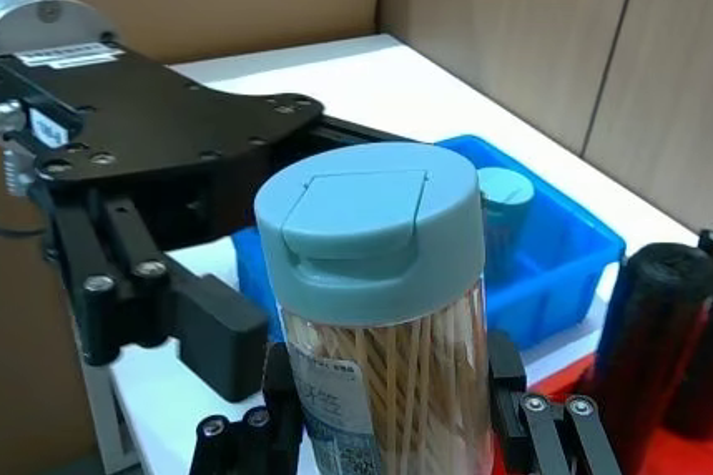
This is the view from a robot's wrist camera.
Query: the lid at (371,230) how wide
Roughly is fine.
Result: 4 centimeters
